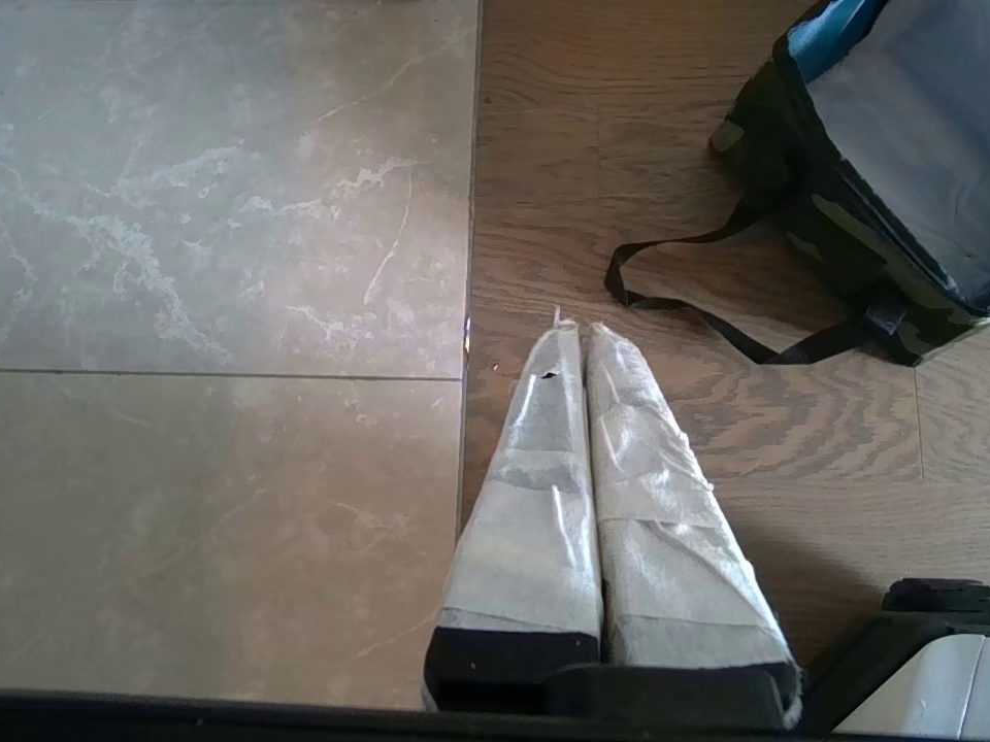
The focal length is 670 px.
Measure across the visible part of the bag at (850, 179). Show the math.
Real size ~ 26.7 cm
Endpoints: (762, 68), (972, 333)
Size in pixels = sqrt((972 - 762)**2 + (333 - 68)**2) = 338 px
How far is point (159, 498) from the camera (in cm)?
65.2
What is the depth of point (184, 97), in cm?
73.5
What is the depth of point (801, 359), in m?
0.609
